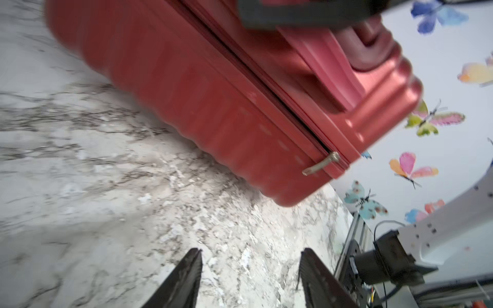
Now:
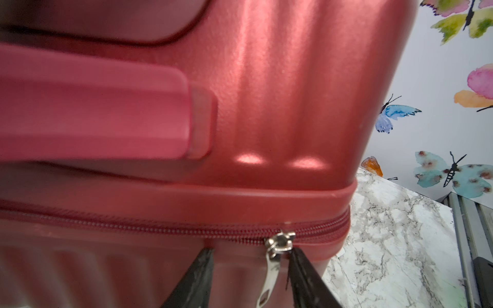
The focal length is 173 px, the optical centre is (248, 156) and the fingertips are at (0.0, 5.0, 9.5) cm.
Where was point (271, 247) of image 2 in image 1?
[332, 154]
